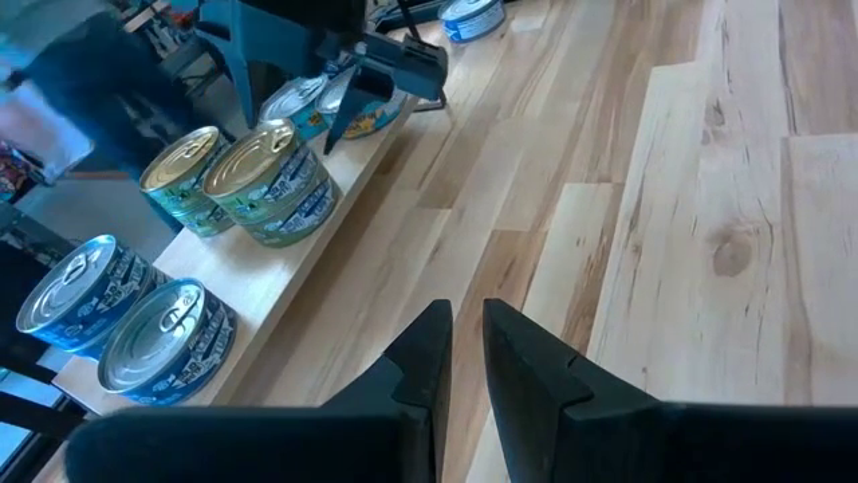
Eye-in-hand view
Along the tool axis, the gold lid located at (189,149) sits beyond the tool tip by 30.9 cm.
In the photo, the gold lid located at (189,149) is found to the left of the gripper.
